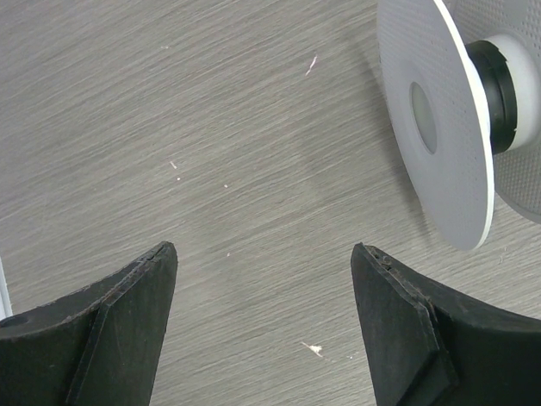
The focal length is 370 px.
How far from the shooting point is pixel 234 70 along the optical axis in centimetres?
41.9

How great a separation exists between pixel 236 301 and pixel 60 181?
25.8 cm

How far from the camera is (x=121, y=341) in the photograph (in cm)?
9.2

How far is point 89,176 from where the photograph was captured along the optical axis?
1.437 feet

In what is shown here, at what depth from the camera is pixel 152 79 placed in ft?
1.441

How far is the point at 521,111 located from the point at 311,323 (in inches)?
9.81

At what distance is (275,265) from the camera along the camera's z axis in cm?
37.7

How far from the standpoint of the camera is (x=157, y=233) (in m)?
0.409

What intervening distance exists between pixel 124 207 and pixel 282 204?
0.594ft

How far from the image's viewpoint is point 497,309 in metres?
0.081

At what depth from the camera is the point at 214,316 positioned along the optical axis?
1.255 ft

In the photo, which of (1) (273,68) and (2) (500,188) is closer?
(2) (500,188)

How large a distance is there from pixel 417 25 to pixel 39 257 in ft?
1.482

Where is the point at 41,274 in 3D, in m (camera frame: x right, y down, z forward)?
(-0.265, 0.083, 0.432)

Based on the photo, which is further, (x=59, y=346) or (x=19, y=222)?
(x=19, y=222)

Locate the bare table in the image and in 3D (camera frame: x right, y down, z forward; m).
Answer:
(170, 127), at (-0.114, -0.086, 0.425)

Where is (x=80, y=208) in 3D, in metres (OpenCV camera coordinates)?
(-0.221, 0.006, 0.434)

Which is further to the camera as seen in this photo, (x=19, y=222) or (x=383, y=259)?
(x=19, y=222)
